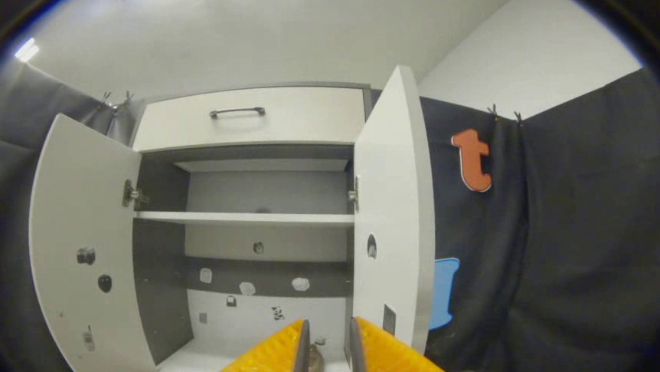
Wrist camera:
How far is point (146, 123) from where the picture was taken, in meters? ~0.433 m
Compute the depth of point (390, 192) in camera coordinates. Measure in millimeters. ~244 mm
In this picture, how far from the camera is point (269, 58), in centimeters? ~179.2 cm
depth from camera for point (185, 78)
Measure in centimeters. ~178.3 cm
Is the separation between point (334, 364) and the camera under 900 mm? Yes
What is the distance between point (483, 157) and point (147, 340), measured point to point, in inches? ~50.4 in
